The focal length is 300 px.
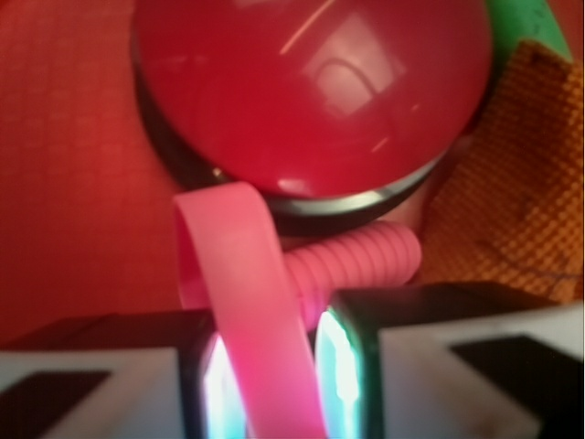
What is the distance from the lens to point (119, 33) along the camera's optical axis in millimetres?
85

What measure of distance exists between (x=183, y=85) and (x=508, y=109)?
2.70 inches

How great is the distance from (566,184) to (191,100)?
0.238 feet

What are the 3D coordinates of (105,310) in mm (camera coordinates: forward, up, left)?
(86, -25, 50)

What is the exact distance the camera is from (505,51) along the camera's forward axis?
2.54 inches

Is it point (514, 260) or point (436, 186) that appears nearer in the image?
point (514, 260)

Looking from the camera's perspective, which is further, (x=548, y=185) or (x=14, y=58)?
(x=14, y=58)

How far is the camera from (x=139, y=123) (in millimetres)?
86

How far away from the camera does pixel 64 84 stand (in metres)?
0.08

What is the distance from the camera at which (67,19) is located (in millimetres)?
84

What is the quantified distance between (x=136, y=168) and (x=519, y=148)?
0.10 metres

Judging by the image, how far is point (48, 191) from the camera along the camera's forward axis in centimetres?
8.4

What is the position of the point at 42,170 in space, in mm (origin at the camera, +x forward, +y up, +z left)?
(84, 16, 69)

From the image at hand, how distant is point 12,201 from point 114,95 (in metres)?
0.04

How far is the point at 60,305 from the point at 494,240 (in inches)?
4.49

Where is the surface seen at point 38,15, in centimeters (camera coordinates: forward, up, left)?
(8.3, 6.5, 7.5)

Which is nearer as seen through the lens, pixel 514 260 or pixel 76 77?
pixel 514 260

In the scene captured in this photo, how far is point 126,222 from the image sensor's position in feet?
0.28

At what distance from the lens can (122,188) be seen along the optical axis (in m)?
0.09

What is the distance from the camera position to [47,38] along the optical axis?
8.3 cm

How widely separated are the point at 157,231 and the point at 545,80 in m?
0.10
